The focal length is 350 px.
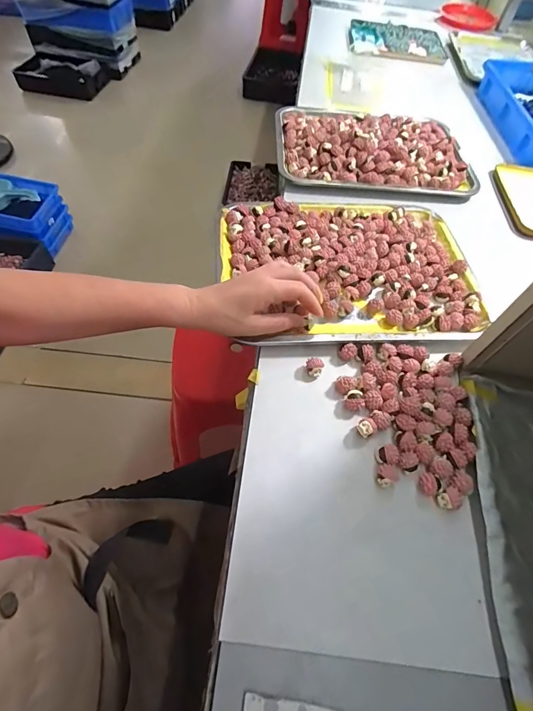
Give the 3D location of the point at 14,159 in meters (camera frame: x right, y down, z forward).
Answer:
(-1.552, -1.205, 2.184)

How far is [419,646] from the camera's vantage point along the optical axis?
0.274 meters

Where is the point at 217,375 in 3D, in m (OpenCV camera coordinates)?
(-0.105, 0.042, 0.761)

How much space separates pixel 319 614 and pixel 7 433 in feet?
4.198

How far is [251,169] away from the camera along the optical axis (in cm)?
178.8

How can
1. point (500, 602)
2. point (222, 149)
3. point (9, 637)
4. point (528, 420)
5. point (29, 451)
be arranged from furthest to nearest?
point (222, 149) → point (29, 451) → point (528, 420) → point (500, 602) → point (9, 637)

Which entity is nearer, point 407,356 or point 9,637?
point 9,637

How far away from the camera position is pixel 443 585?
29.9 centimetres

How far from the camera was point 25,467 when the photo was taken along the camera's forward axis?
1.153m

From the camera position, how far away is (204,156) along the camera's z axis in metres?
2.208

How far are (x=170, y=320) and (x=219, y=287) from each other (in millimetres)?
64

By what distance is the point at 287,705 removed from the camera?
0.250 m

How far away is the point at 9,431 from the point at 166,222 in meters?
1.666

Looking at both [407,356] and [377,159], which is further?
[377,159]

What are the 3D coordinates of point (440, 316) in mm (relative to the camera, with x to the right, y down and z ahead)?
(220, -49, 446)

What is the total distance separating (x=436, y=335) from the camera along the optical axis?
1.414 ft

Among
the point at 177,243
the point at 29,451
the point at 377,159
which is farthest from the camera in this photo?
the point at 177,243

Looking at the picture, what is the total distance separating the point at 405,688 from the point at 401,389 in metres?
0.246

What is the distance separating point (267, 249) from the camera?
48.4cm

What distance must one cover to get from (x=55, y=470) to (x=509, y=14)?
6.884ft

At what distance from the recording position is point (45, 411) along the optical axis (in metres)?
1.233

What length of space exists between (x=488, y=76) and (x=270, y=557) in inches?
43.15

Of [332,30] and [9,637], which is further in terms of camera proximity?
[332,30]
